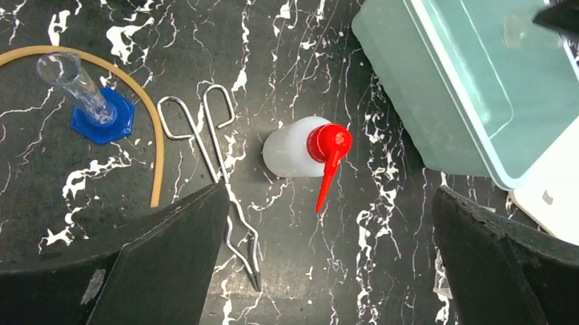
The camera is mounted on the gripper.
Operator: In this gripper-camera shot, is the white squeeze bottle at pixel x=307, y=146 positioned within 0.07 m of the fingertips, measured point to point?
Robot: no
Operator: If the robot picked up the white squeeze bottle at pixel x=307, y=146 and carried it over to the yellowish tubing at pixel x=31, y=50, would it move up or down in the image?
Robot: up
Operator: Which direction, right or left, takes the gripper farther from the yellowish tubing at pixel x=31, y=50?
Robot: right
